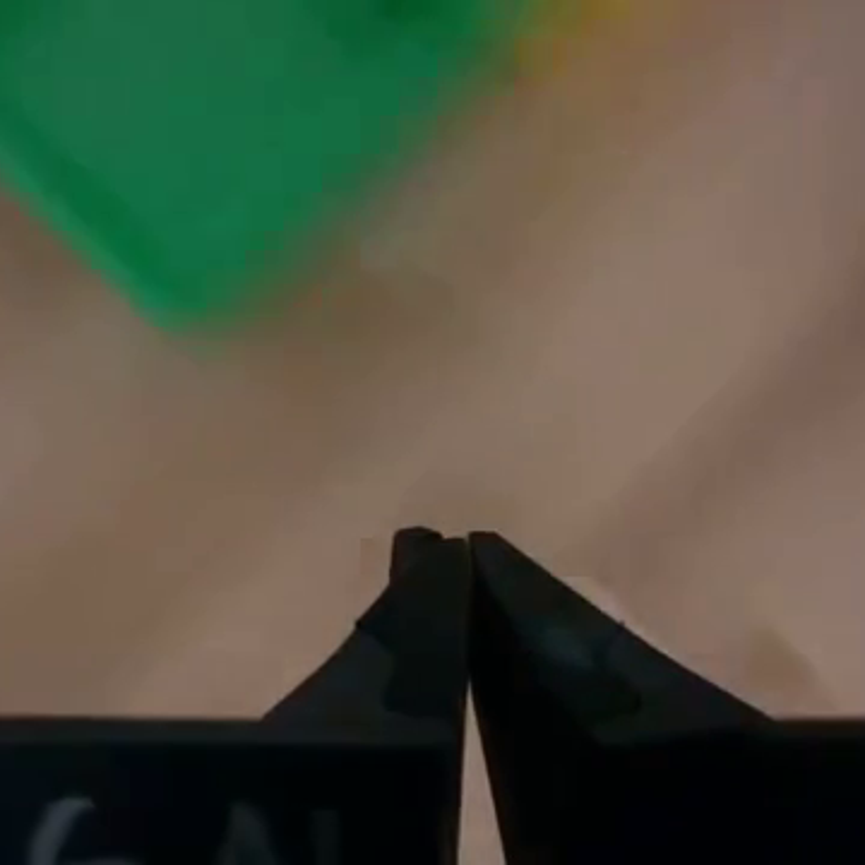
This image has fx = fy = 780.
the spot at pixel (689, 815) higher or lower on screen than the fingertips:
lower
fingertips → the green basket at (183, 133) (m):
0.170
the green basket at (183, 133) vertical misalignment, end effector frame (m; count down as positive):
-0.062
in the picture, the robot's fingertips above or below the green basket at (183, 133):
below
